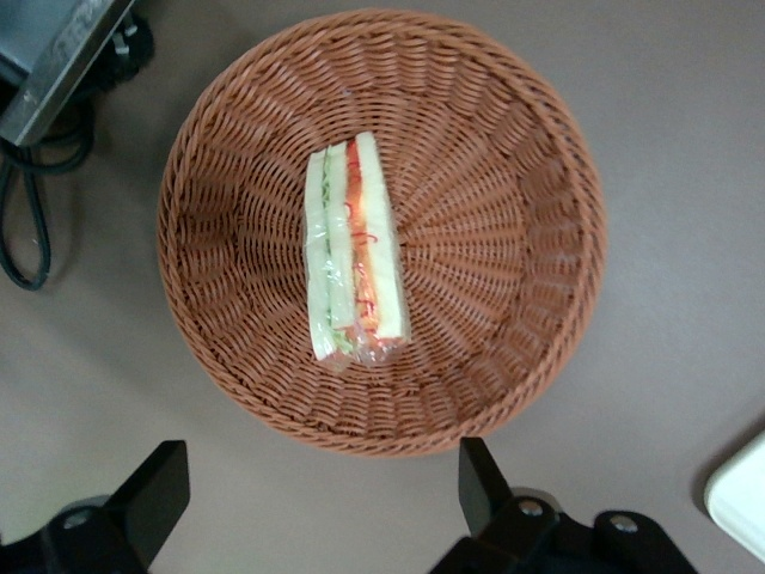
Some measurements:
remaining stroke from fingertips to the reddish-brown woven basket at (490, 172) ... 18.1 cm
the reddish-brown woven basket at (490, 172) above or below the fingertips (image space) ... above
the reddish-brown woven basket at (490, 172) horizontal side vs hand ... right
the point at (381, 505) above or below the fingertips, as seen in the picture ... below
